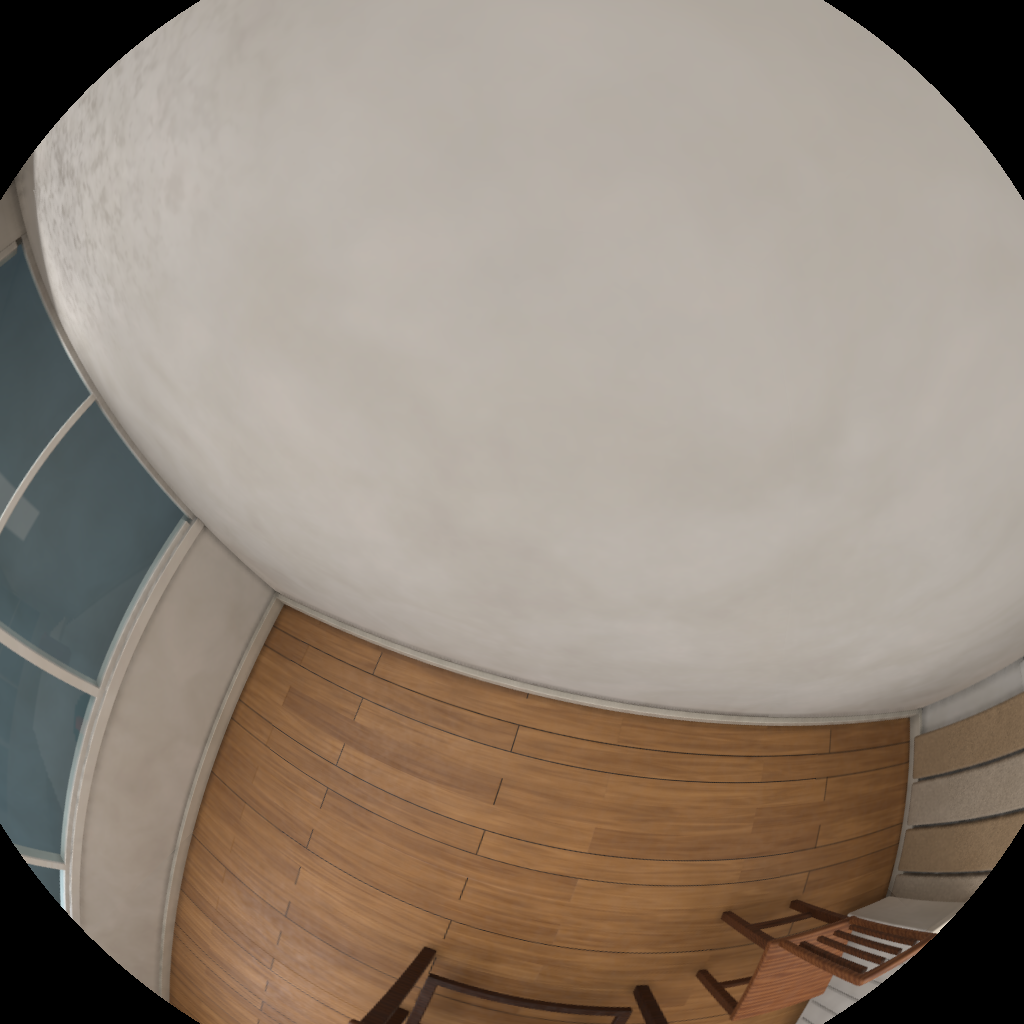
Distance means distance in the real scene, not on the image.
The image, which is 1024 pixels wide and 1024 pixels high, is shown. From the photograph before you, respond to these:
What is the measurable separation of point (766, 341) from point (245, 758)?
2.43 m

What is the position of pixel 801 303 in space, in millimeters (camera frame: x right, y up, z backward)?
(220, 158, -179)

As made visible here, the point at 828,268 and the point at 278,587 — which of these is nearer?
the point at 828,268

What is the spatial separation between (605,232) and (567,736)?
1.65 meters

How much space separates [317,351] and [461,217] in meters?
0.24

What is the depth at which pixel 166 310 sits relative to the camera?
329 mm

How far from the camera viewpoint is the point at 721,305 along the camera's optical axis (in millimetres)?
211

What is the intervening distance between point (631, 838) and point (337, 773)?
1.35 m

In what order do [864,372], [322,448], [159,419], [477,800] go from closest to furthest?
[864,372], [322,448], [159,419], [477,800]

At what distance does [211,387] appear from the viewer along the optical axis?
45.9 centimetres

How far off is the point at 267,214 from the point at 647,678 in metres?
1.30

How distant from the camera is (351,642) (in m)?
1.69

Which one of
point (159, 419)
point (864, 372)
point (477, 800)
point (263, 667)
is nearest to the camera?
point (864, 372)

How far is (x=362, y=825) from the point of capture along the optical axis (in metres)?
1.10

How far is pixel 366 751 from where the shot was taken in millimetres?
1333

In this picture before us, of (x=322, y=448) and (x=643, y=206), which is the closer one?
(x=643, y=206)

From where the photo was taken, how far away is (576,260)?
222 mm

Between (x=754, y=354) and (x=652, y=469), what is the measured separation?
165 millimetres

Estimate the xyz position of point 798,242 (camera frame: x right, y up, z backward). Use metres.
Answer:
(0.202, 0.190, -0.145)

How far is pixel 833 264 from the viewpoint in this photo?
14.2 cm

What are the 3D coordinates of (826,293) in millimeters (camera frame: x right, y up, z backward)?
(237, 165, -162)

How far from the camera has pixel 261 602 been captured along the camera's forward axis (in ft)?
5.57

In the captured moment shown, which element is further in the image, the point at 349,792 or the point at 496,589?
the point at 349,792
